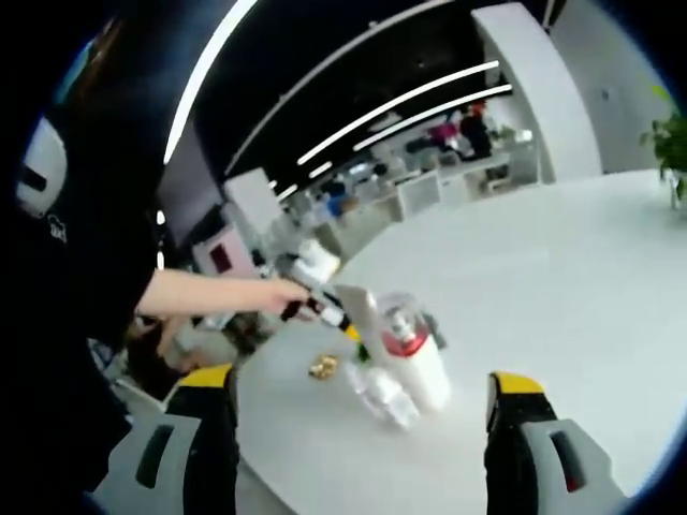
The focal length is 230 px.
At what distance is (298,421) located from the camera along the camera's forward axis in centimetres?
31.2

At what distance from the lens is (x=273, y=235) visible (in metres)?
3.99

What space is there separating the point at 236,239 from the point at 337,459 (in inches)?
29.49

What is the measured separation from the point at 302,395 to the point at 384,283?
1.240 feet

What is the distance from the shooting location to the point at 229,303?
1.187ft

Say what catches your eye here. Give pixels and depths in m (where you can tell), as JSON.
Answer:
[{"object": "clear packet", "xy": [384, 400]}, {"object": "red collar", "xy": [408, 348], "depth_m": 0.197}, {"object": "foil sachet", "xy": [320, 368], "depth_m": 0.420}]

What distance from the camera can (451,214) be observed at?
93.0cm

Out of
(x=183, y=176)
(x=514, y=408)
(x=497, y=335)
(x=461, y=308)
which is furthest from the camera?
(x=183, y=176)

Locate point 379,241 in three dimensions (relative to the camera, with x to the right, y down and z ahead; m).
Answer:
(0.104, -0.127, 1.041)

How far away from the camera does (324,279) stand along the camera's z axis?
1.276 ft

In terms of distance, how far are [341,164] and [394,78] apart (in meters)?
2.46

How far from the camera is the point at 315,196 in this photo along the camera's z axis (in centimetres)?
490.4

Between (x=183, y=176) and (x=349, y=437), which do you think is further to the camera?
(x=183, y=176)

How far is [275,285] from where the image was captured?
385 mm

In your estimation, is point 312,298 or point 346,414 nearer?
point 346,414

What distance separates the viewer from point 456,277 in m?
0.49

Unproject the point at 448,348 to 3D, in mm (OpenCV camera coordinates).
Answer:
(143, 124, 323)

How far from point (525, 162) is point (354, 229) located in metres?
2.17
